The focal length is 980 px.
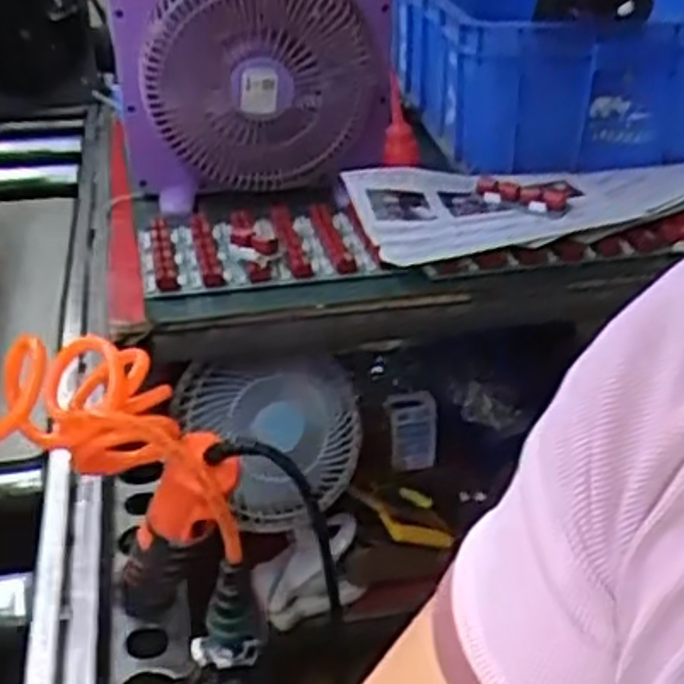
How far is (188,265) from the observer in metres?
1.021

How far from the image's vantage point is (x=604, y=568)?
0.818 ft

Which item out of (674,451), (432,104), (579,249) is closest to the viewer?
(674,451)

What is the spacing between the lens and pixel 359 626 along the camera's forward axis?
1.169 meters

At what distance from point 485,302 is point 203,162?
38.3 cm

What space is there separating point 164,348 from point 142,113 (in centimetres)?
30.8

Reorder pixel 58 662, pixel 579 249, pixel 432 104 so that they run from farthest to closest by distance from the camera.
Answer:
pixel 432 104
pixel 579 249
pixel 58 662

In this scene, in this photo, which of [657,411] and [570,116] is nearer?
[657,411]

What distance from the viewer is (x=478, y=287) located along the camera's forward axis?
1.008 metres

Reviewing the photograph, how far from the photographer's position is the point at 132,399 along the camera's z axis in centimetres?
56.4

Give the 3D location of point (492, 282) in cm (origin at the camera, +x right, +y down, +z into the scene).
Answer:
(15.6, -6.2, 101.1)

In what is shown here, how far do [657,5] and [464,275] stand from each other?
48.0 cm

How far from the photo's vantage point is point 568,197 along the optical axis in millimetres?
1130

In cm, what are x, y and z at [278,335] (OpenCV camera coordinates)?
(-6.3, -0.7, 98.9)

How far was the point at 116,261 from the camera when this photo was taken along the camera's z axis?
1.099 metres

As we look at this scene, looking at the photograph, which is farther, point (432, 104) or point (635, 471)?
point (432, 104)

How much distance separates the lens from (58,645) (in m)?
0.627

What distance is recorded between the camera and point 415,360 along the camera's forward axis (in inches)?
56.06

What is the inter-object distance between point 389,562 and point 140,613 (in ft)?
1.747

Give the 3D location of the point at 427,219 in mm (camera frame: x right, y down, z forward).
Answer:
(95, -136, 1085)

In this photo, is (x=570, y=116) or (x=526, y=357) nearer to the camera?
(x=570, y=116)

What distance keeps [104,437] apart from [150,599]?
17.1cm

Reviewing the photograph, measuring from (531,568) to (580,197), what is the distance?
93.3cm
